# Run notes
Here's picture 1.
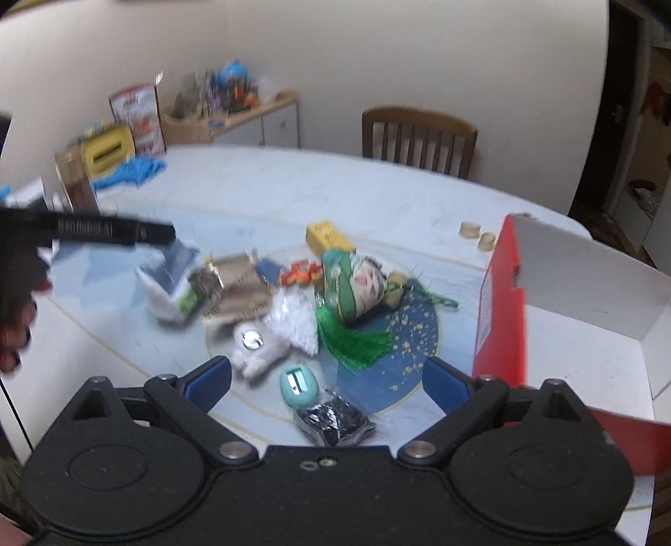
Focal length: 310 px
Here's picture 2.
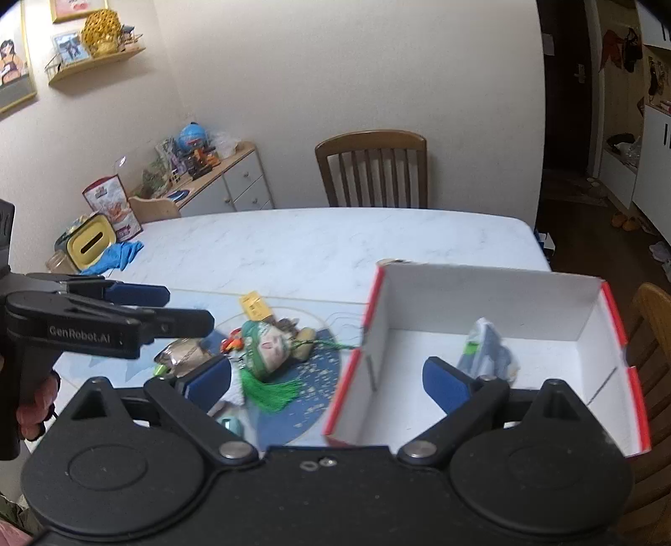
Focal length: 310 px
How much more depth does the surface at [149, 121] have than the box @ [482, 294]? roughly 753 millimeters
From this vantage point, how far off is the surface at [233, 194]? roughly 1224 millimeters
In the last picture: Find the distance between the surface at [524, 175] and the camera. roughly 1096 millimeters
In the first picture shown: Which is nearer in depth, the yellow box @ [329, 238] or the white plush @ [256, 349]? the white plush
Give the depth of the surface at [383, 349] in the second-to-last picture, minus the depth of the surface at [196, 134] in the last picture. -959 millimeters
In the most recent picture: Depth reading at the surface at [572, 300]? roughly 289 millimeters
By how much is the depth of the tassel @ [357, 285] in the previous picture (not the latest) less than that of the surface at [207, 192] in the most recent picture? 767 millimeters
